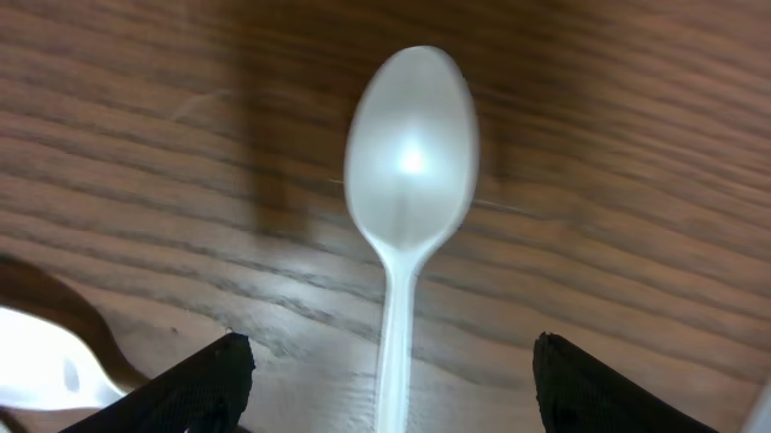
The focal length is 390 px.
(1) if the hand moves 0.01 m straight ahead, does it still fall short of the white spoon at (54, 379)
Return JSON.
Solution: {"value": true}
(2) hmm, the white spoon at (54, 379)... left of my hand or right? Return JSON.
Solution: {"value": "left"}
